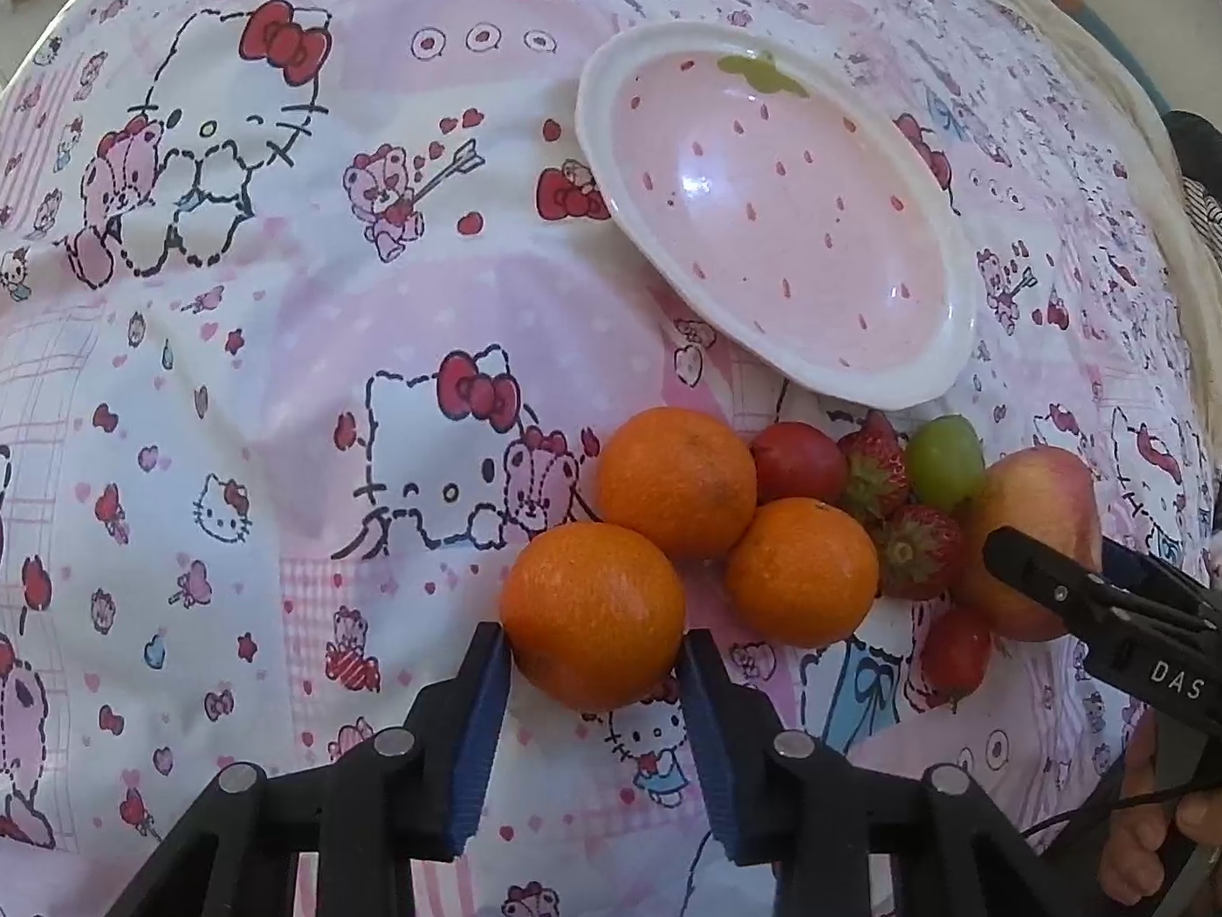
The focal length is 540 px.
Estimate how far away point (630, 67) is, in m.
0.16
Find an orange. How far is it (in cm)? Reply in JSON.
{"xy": [590, 597], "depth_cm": 10.9}
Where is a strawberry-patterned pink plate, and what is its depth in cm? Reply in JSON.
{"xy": [785, 207], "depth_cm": 19.8}
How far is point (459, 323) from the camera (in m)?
0.14
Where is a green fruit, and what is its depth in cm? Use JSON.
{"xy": [944, 459], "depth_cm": 15.7}
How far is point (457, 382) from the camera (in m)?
0.13
